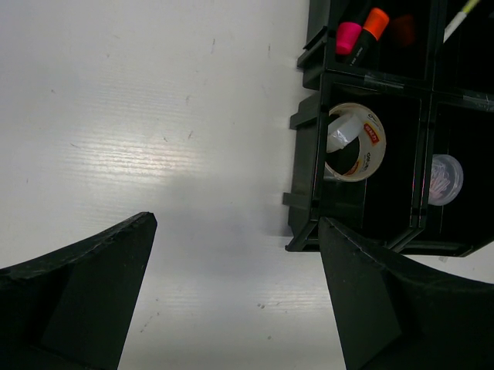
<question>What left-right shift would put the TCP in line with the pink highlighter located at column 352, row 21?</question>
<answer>Right 12.7 centimeters.</answer>
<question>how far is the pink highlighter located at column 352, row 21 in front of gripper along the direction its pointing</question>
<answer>29.3 centimeters.</answer>
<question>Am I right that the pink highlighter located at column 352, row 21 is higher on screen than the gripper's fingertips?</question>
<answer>Yes.</answer>
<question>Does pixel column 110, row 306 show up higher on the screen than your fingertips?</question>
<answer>No.</answer>
